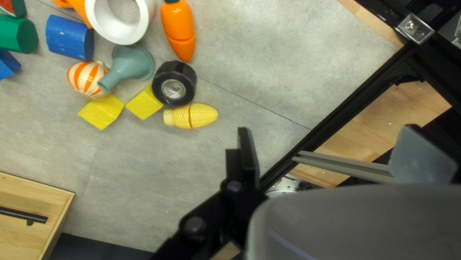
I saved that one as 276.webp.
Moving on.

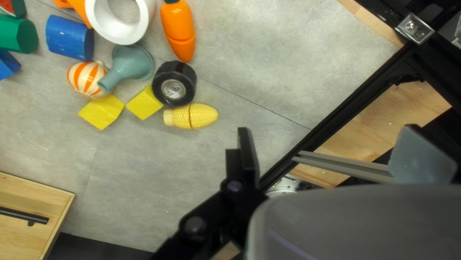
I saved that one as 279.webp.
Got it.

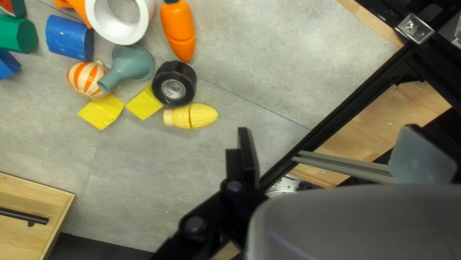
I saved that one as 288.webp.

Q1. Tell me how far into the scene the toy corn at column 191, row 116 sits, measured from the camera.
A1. 362 mm

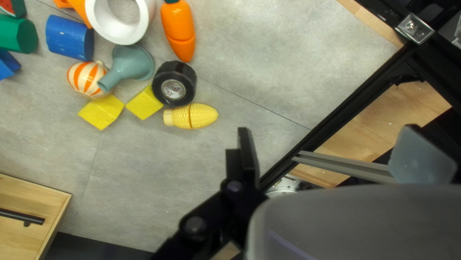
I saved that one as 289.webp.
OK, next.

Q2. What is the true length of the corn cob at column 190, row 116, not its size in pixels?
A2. 79 mm

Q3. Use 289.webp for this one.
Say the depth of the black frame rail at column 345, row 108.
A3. 368 mm

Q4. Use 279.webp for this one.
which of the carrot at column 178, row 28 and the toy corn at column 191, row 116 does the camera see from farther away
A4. the toy corn

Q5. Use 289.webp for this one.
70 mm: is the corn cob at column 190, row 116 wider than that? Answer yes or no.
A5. no

